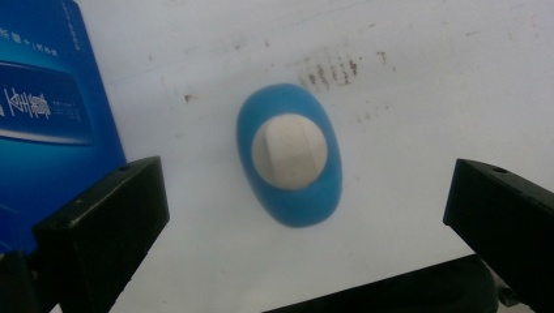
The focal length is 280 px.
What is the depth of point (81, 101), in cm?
25.8
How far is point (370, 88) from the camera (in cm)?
30.2
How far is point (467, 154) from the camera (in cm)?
30.7
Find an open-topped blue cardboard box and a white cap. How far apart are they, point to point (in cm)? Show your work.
Open-topped blue cardboard box: pixel (45, 118), depth ≈ 21.2 cm
White cap: pixel (290, 153), depth ≈ 11.5 cm
Gap in the image plane ≈ 18.2 cm
Depth gap = 21.2 − 11.5 = 9.7 cm
Total distance = √(gap in the image plane² + depth gap²) = √(18.2² + 9.7²) = 20.6 cm
